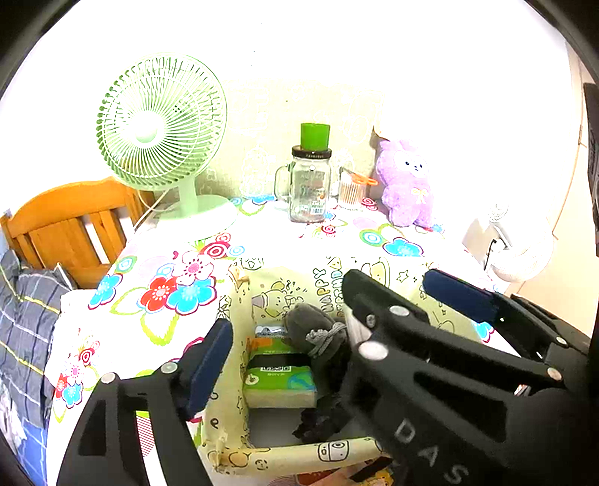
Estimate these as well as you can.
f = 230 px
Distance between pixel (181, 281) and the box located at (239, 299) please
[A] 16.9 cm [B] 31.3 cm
[A]
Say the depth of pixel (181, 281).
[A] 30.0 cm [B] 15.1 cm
[A]
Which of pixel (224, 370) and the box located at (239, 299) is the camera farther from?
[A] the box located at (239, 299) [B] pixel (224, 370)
[A]
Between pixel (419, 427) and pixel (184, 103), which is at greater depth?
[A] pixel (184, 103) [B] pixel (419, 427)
[A]
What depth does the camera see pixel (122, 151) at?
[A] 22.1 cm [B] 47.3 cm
[A]
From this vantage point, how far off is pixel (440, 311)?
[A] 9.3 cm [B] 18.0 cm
[B]
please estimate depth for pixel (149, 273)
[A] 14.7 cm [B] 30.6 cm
[B]
